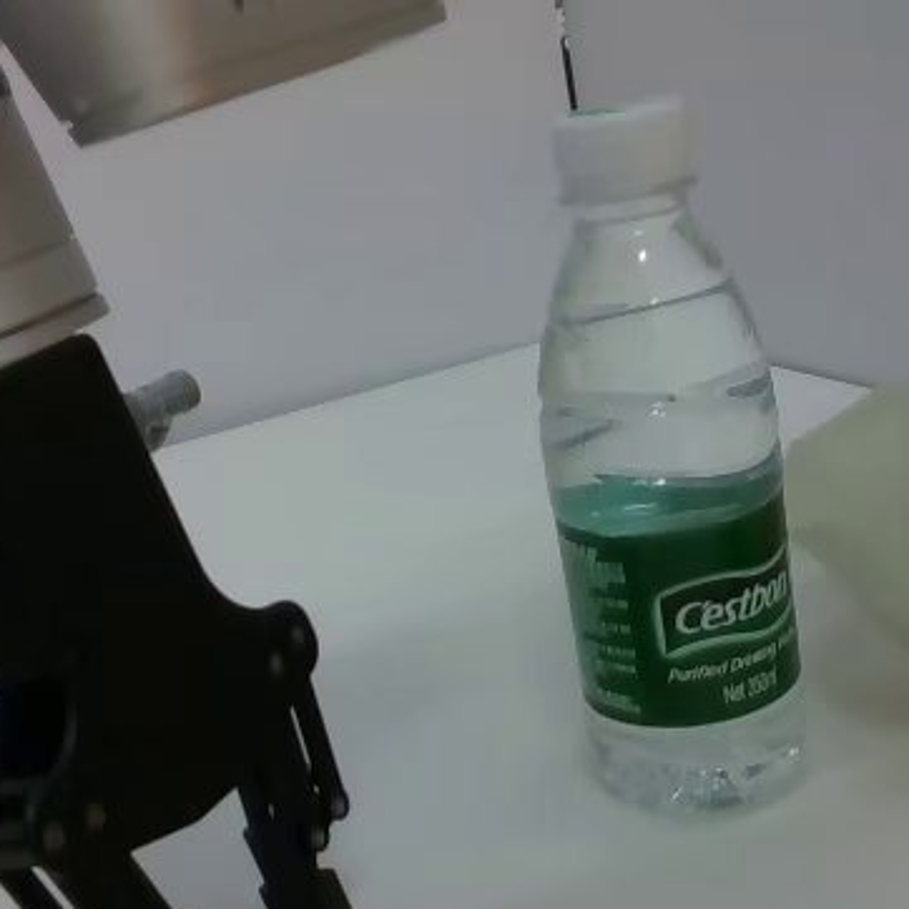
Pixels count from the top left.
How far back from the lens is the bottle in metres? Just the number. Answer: 0.371
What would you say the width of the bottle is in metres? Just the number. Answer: 0.059
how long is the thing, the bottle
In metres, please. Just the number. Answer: 0.180
